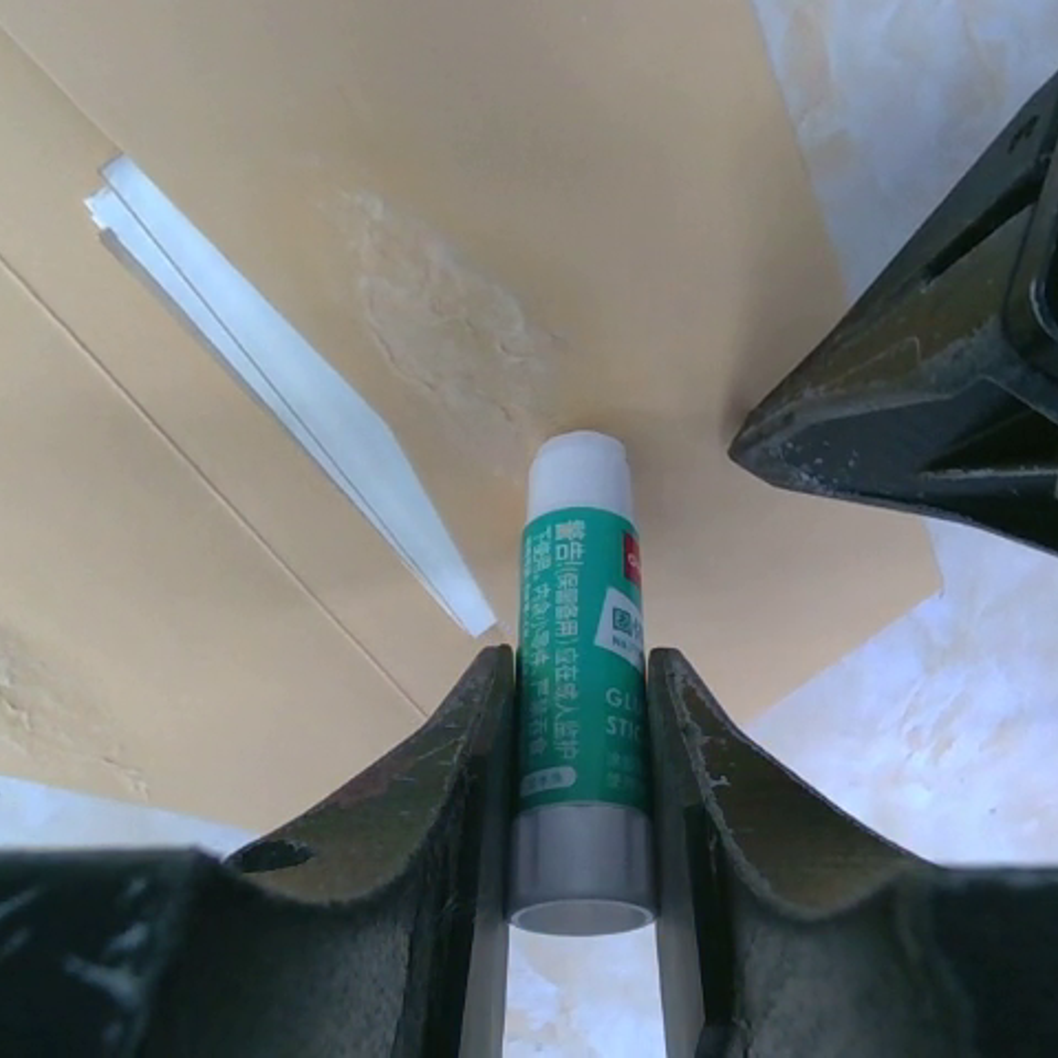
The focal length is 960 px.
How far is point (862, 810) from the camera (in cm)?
25.6
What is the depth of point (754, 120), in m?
0.153
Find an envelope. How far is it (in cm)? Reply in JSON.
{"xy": [186, 135], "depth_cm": 12.5}
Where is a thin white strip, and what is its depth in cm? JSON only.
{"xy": [274, 373], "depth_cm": 14.3}
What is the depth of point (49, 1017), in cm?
3.0
